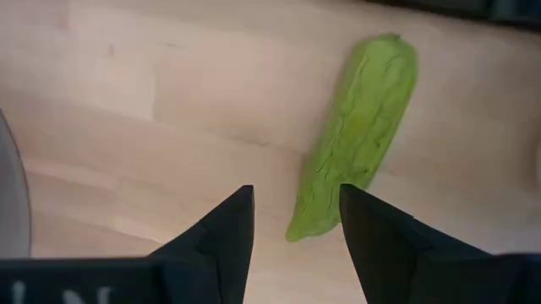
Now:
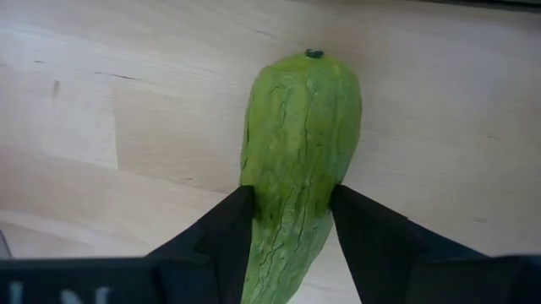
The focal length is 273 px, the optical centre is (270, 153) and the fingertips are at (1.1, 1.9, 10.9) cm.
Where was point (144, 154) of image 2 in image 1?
[184, 109]
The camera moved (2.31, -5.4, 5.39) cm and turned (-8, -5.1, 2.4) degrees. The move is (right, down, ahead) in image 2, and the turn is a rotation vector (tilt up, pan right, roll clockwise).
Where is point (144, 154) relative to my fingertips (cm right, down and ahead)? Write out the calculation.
In image 1: (184, 109)
Lens distortion: small
With the camera's turn undone = (184, 109) rotated by (8, 5.1, -2.4) degrees = (205, 74)
Disparity in y = 74 - 154 = -80 px
Pixels from centre = 74 - 153 = -79 px
Depth = (focal length × move down - pixels from centre × move ahead) / disparity = (273 × (-5.4) - (-79) × 5.39) / (-80) = (-1474.2 - (-425.81)) / (-80) = -1048.39 / (-80) = 13.1 cm
Right of the camera = (x - centre x) × depth / focal length = (144 - 270) × 13.1 / 273 = -6.0 cm
Down from the camera = (y - centre y) × depth / focal length = (154 - 153) × 13.1 / 273 = 0.0 cm
Offset = (right, down, depth) - fingertips = (-6.0, 0.0, 13.1) - (1.1, 1.9, 10.9) = (-7.1, -1.9, 2.2) cm
If I closed now, would that point be between the fingertips? no
